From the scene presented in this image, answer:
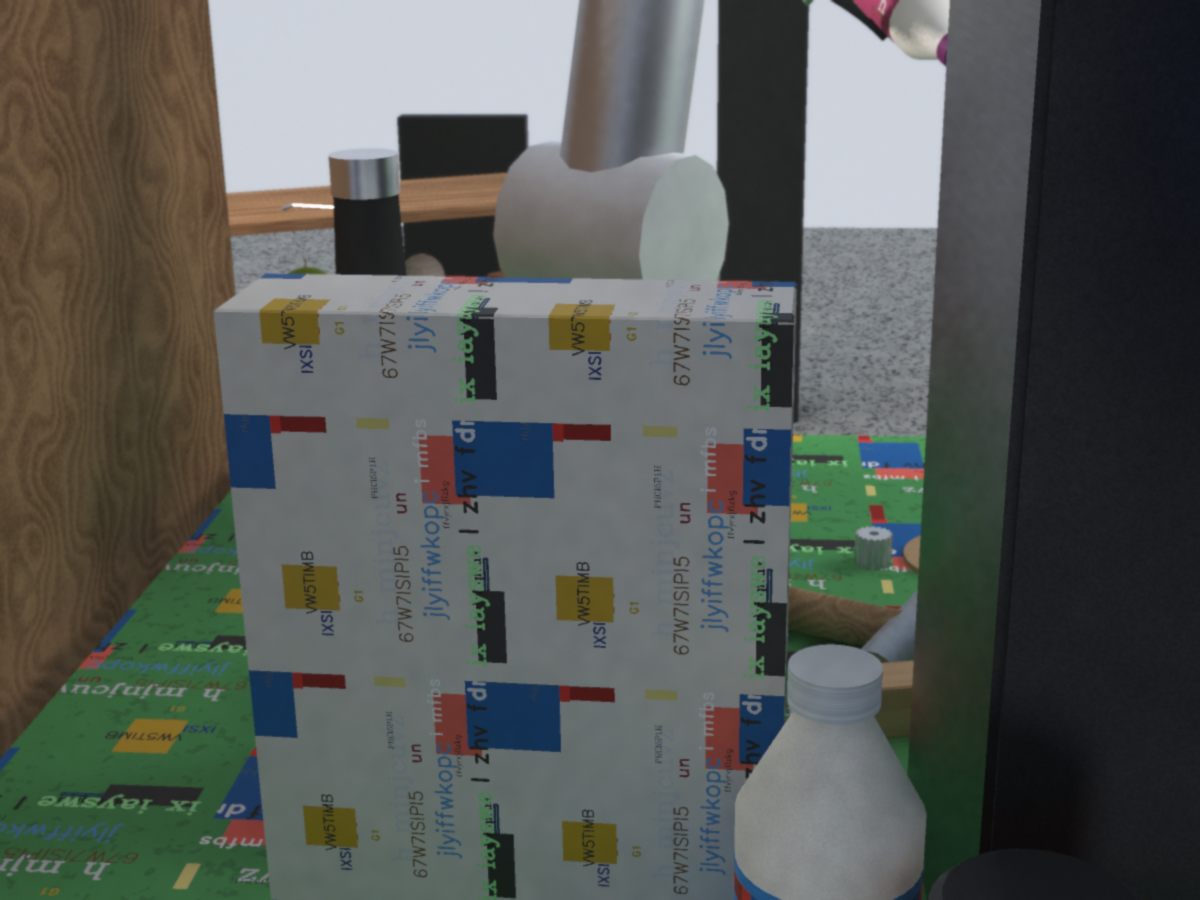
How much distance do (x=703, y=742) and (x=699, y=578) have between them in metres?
0.063

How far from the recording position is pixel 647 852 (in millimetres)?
593

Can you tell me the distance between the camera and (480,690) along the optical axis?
580 millimetres

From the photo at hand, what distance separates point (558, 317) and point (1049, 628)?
184 millimetres

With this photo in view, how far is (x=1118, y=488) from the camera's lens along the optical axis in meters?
0.488

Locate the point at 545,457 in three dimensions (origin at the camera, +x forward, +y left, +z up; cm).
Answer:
(54.7, 1.8, -0.3)

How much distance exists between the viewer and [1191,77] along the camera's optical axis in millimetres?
446

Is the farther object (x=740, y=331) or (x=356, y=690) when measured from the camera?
(x=356, y=690)

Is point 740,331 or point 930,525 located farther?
point 930,525

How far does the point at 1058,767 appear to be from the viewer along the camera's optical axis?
521 mm

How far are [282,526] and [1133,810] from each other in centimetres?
30.0

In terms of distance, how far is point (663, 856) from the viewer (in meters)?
0.593

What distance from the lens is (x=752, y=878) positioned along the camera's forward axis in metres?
0.528

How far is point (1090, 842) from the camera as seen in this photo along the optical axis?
20.81 inches

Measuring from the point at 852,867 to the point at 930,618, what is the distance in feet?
0.663

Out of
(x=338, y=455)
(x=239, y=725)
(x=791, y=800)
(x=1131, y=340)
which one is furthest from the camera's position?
(x=239, y=725)

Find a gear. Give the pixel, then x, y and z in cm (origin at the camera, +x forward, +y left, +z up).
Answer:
[873,548], at (101.1, -17.0, -6.1)

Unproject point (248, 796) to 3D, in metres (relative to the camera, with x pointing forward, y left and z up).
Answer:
(0.777, 0.168, -0.166)
